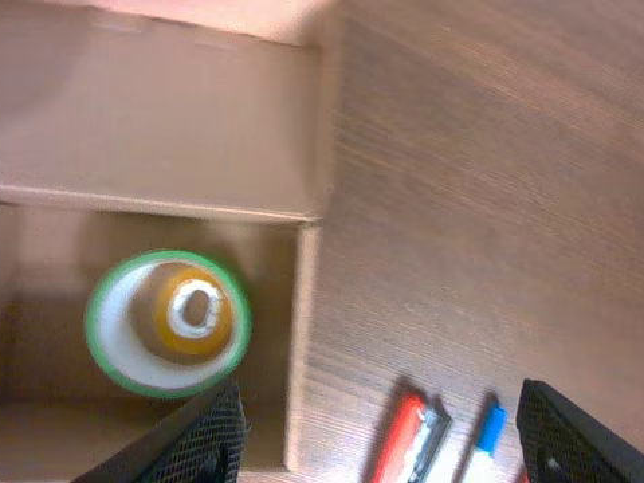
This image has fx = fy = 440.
If this photo were cropped to just its right half, would most of the box at (144, 122) survive the crop? Answer in JSON.
Answer: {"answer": "no"}
A card covers exactly one half of the image, right or left. Which half must it be if the part of the box at (144, 122) is showing? Answer in JSON.
Answer: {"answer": "right"}
